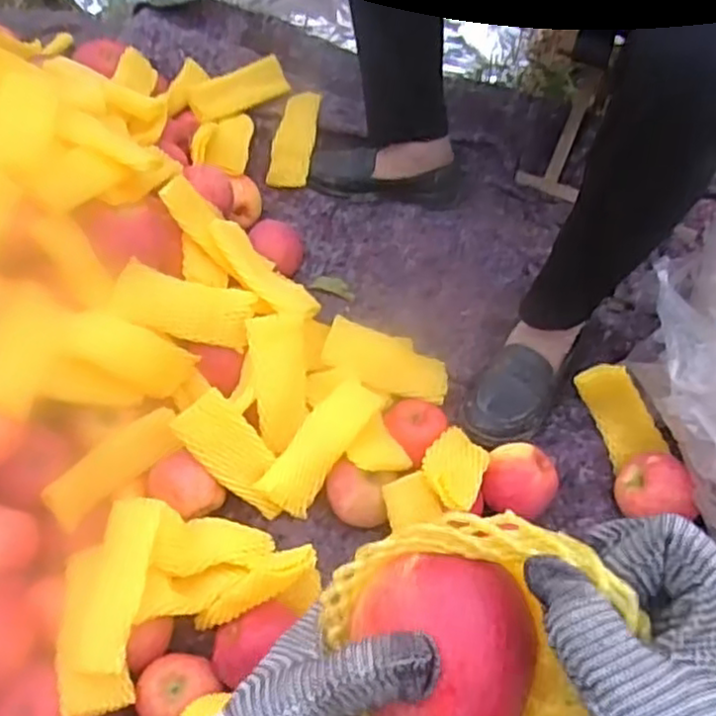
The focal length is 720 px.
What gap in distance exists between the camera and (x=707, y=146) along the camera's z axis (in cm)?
61.5

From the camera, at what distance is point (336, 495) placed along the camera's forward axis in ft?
2.495

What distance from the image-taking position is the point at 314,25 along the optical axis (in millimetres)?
1302

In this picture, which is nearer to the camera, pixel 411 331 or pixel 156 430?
pixel 156 430

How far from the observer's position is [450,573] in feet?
0.929

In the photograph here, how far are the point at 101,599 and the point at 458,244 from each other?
0.671m

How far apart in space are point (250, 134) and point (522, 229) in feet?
1.438

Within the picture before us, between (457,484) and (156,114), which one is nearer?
(457,484)

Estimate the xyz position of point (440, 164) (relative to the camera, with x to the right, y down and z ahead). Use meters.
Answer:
(0.123, -0.288, 1.074)

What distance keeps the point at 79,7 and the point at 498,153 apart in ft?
2.773

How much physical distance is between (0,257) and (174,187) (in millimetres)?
209

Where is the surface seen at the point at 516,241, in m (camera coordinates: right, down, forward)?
(0.231, -0.169, 1.048)

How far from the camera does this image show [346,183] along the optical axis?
1.104 metres

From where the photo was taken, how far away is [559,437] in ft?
2.784

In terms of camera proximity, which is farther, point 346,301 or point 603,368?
point 346,301

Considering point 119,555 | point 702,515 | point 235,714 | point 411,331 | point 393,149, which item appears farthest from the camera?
point 393,149

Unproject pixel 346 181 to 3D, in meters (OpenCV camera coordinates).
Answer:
(-0.017, -0.270, 1.103)

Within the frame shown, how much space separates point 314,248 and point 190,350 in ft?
0.967

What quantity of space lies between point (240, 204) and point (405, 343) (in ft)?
1.121

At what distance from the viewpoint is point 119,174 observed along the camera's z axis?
0.795m

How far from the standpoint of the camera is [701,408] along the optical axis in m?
0.686

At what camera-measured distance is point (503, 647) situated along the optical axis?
0.897ft

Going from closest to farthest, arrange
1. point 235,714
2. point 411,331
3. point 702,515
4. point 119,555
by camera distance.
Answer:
point 235,714
point 119,555
point 702,515
point 411,331
